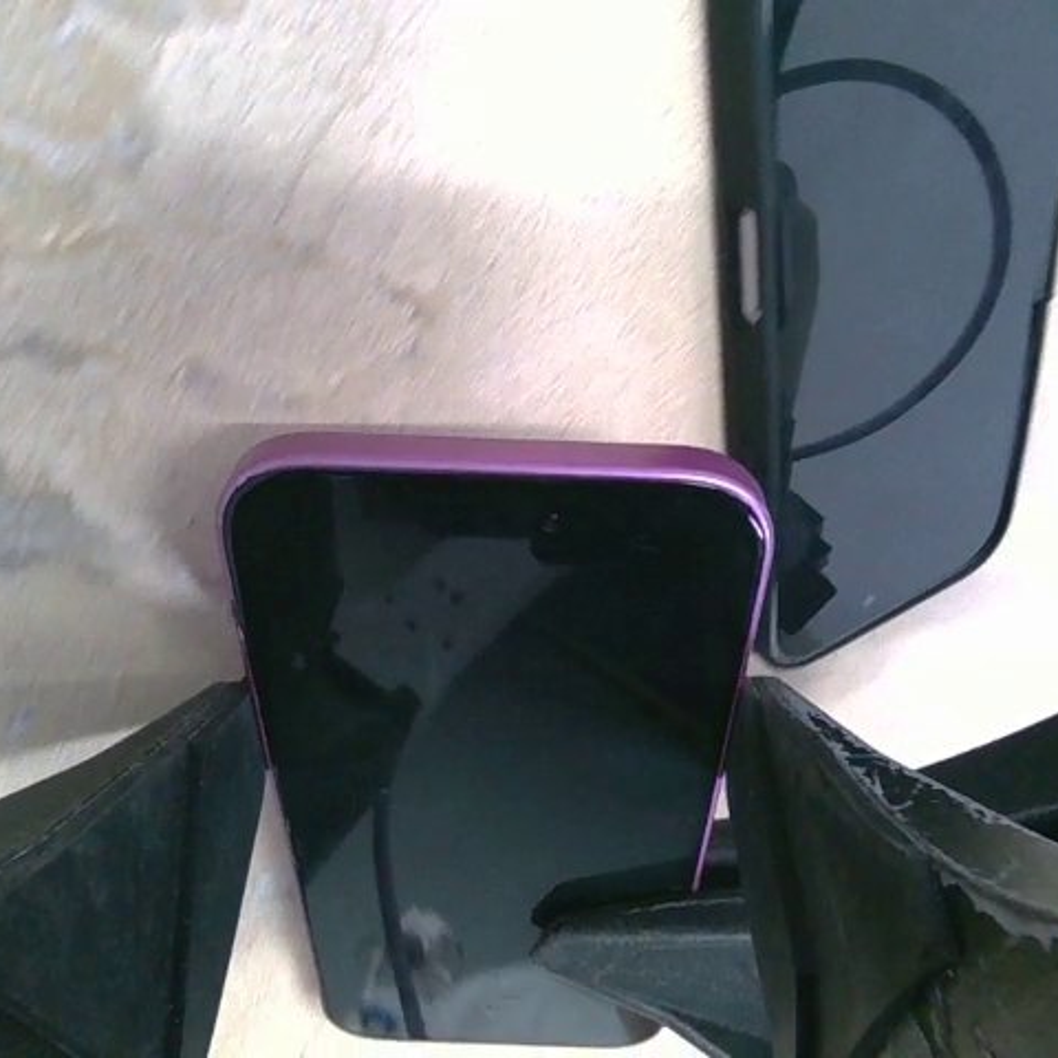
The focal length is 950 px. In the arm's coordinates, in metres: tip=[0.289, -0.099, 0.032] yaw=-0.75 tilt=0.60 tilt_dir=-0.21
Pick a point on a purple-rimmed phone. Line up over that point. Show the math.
Purple-rimmed phone: pixel (494, 598)
Going straight down, the gripper lands at: (502, 698)
Error right in the image ≈ -0.005 m
Error up in the image ≈ 0.024 m
Image right, in the arm's axes = (cos(yaw), sin(yaw)) = (cos(-0.75), sin(-0.75)) = (0.732, -0.682)
Image up, in the arm's axes = (-sin(yaw), cos(yaw)) = (0.682, 0.732)
Move = error right · image right + error up · image up = -0.005 · (0.732, -0.682) + 0.024 · (0.682, 0.732) = (0.013, 0.021) m
Goal = tip + move = (0.289, -0.099) + (0.013, 0.021) = (0.302, -0.078) m
Length of the move = √(0.013² + 0.021²) = 0.025 m
Lined up before moving (within 0.02 m)? 0.025 ≥ 0.02, so no
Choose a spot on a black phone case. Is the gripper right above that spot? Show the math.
Black phone case: pixel (891, 309)
Going straight down, the gripper lands at: (502, 698)
Error right in the image ≈ 0.086 m
Error up in the image ≈ 0.046 m
Image right, in the arm's axes = (cos(yaw), sin(yaw)) = (cos(-0.75), sin(-0.75)) = (0.732, -0.682)
Image up, in the arm's axes = (-sin(yaw), cos(yaw)) = (0.682, 0.732)
Move = error right · image right + error up · image up = 0.086 · (0.732, -0.682) + 0.046 · (0.682, 0.732) = (0.094, -0.025) m
Goal = tip + move = (0.289, -0.099) + (0.094, -0.025) = (0.383, -0.124) m
Length of the move = √(0.094² + (-0.025)²) = 0.097 m
Lined up (within 0.02 m)? 0.097 ≥ 0.02, so no
